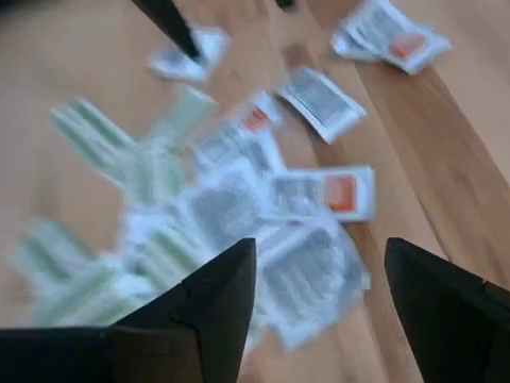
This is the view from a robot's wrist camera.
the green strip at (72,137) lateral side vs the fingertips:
left
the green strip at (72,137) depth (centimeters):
27.0
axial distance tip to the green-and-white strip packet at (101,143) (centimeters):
15.9
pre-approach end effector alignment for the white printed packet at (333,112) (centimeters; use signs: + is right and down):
+1.5, -2.6
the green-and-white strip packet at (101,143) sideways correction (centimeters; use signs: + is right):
-15.6
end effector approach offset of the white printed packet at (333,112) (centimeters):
12.3
